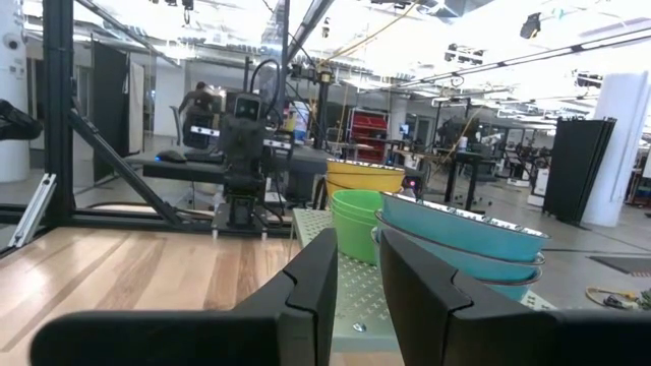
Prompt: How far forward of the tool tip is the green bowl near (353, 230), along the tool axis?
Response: 20cm.

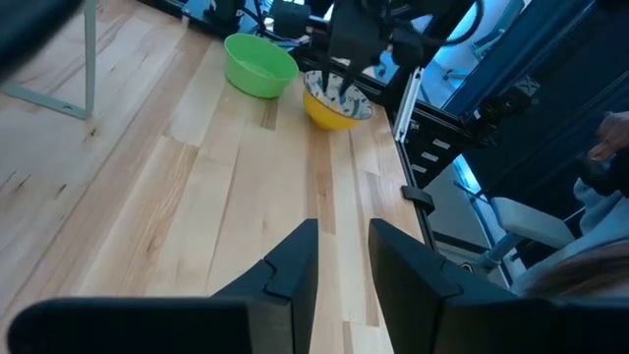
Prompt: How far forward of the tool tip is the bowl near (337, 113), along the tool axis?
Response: 39cm.

